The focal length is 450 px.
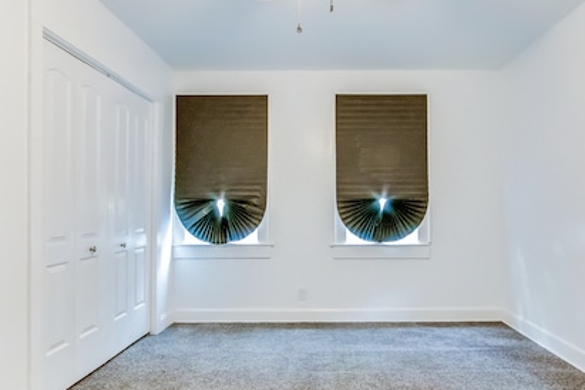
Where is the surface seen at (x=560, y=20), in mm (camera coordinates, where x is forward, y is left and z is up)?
(3081, -1902, 1238)

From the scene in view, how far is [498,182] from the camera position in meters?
4.24

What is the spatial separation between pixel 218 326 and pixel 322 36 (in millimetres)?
2715

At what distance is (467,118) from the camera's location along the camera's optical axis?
14.2 feet

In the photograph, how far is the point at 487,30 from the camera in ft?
10.8

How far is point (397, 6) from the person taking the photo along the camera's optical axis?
117 inches

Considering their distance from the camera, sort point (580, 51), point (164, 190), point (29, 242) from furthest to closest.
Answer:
point (164, 190) > point (580, 51) > point (29, 242)

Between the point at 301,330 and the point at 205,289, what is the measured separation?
105 centimetres

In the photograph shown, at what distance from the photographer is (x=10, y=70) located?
228 cm

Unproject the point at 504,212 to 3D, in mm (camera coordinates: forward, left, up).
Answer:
(4138, -2017, -169)

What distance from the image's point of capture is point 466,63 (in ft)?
13.5

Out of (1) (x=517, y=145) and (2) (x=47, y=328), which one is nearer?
(2) (x=47, y=328)

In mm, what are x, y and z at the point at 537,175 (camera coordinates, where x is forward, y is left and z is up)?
(3505, -1982, 155)

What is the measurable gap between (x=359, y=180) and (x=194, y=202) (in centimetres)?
159

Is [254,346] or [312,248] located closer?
[254,346]

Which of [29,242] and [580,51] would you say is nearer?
[29,242]

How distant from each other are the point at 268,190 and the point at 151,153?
1091mm

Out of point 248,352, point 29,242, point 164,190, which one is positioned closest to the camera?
point 29,242

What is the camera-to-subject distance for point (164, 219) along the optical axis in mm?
4290

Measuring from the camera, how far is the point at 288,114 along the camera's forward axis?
4.46 metres

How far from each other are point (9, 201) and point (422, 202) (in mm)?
3246

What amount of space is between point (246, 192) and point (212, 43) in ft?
4.50

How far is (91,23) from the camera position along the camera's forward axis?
3.00 m
